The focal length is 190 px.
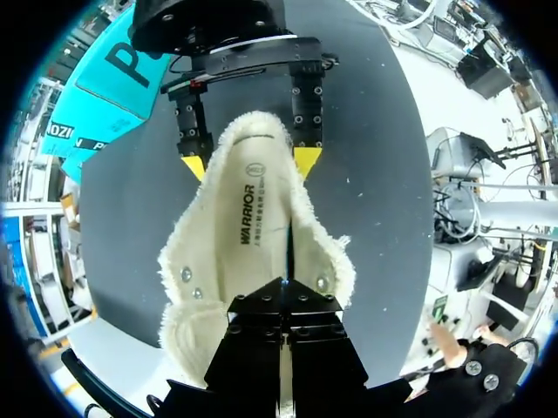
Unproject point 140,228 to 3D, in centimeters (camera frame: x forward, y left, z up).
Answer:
(19.6, 19.6, -2.0)

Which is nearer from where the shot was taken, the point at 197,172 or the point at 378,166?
the point at 197,172

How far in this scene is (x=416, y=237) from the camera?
0.527 feet

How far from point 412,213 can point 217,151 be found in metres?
0.195

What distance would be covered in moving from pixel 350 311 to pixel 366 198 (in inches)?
4.72

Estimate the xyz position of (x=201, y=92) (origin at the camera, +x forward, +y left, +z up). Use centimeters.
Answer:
(11.3, 6.5, 9.7)

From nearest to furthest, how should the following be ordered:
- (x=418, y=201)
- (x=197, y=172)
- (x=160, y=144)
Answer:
(x=197, y=172), (x=418, y=201), (x=160, y=144)

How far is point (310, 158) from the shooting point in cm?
11.9

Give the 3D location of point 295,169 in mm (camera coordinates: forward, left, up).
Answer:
(127, -8, 31)

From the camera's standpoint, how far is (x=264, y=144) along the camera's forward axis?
15.0 cm

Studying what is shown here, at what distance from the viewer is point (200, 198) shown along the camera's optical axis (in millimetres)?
112

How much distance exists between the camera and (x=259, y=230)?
14.7cm

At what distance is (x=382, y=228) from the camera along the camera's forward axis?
0.541ft

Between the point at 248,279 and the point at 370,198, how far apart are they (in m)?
0.134

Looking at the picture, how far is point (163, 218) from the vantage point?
0.191 meters

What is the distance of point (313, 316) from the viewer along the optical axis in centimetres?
6.8

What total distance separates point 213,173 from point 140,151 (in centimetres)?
18.0

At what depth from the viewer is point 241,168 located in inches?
5.89

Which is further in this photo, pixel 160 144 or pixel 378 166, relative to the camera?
pixel 160 144

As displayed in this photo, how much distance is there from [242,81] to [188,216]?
0.178 metres

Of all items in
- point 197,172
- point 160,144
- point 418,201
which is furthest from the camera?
point 160,144

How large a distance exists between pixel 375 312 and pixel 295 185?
16.6 centimetres

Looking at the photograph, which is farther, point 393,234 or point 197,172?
point 393,234
